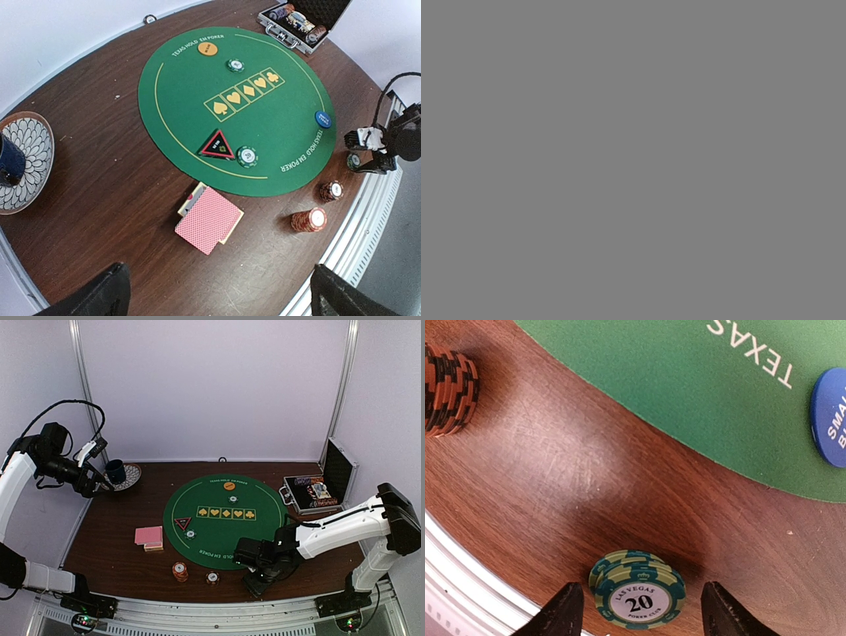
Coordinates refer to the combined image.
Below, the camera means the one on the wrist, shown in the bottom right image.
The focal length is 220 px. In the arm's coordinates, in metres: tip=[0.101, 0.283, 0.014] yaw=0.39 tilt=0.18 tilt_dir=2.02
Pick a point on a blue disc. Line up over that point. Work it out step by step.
Blue disc: pixel (829, 418)
Spot straight below the gripper: (642, 595)
Offset right in the image ≈ 0.086 m
Offset up in the image ≈ 0.080 m
Image right, in the arm's axes = (cos(yaw), sin(yaw)) = (cos(0.39), sin(0.39)) = (0.925, 0.380)
Image up, in the arm's axes = (-sin(yaw), cos(yaw)) = (-0.380, 0.925)
Move = offset right × image right + offset up × image up = 0.086 × (0.925, 0.380) + 0.080 × (-0.380, 0.925) = (0.049, 0.107) m
New position = tip + move = (0.101, 0.283) + (0.049, 0.107) = (0.150, 0.390) m
Length of the move = √(0.049² + 0.107²) = 0.118 m
Lined up to begin with (within 0.02 m)? 0.118 ≥ 0.02, so no
